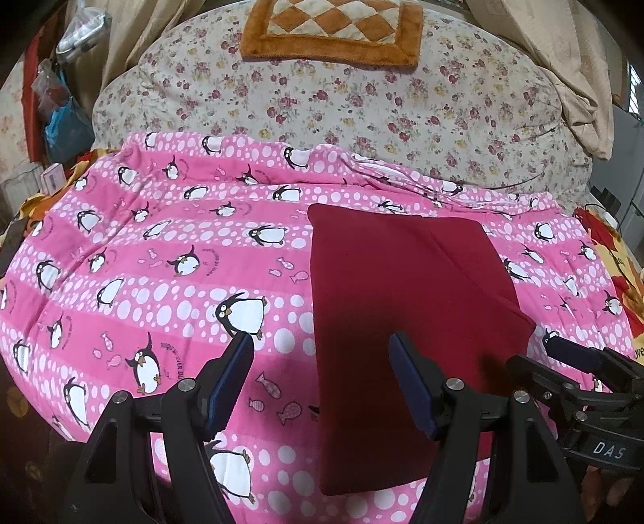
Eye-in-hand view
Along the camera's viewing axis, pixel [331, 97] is 43 cm out.
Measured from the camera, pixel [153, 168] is 44 cm away.
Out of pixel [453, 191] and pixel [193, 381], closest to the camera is pixel [193, 381].
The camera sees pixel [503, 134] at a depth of 43 cm.
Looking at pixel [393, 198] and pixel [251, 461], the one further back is pixel [393, 198].
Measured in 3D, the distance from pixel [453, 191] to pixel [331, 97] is 32 cm.
